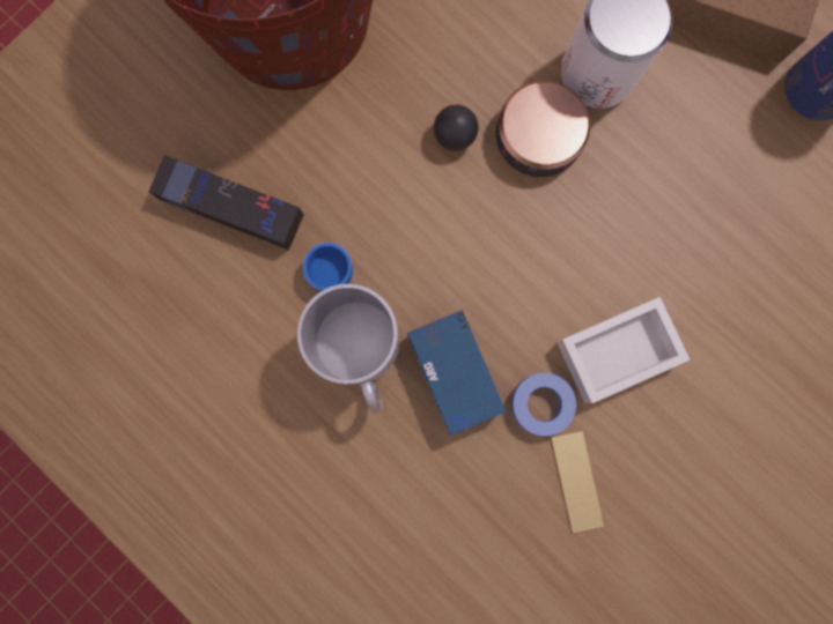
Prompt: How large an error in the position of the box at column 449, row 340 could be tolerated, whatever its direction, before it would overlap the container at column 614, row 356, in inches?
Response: 2.9 inches.

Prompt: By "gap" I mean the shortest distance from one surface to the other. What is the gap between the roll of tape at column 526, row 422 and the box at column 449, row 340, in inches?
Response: 0.4 inches.

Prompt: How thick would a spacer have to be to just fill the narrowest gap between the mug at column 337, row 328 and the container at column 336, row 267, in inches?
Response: 0.4 inches.

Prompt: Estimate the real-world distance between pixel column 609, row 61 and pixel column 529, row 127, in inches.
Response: 3.6 inches.

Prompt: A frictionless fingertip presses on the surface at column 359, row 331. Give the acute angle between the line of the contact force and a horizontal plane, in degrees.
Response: 90°.

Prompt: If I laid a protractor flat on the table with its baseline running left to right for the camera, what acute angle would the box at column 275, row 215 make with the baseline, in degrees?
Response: 21°.

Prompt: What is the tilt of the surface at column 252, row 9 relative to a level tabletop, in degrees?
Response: 0°.

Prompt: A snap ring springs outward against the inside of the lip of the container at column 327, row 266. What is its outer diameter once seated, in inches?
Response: 1.5 inches.

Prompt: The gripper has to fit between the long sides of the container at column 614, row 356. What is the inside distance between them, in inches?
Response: 1.9 inches.

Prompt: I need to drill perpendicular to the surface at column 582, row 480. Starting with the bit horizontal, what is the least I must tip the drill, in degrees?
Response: 90°.

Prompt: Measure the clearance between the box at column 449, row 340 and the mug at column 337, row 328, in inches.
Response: 0.3 inches.

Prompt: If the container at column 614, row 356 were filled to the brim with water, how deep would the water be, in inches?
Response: 0.9 inches.

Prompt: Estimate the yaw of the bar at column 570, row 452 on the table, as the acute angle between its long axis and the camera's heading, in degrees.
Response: 12°.

